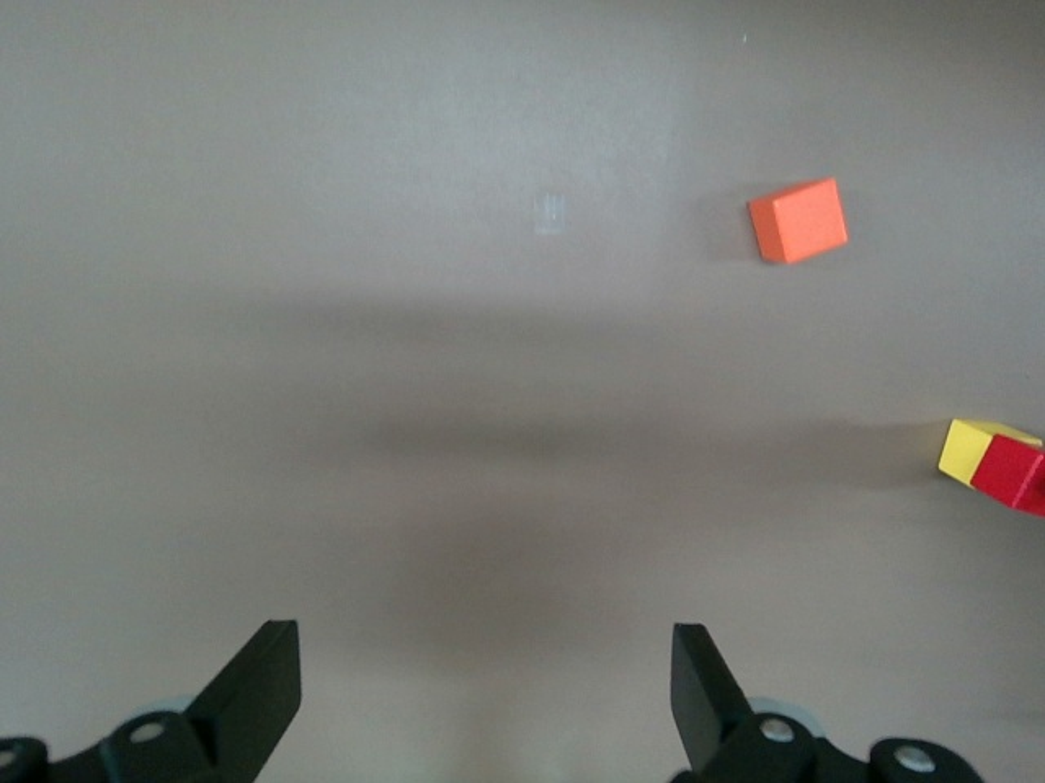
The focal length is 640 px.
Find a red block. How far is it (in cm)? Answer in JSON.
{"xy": [1009, 473], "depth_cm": 50.6}
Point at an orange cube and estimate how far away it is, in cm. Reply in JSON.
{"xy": [800, 221], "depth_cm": 46.9}
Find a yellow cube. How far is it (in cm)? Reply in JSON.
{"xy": [967, 444], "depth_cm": 54.9}
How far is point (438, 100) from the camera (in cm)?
47.0
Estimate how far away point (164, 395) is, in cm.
52.8
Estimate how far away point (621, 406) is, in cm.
55.3
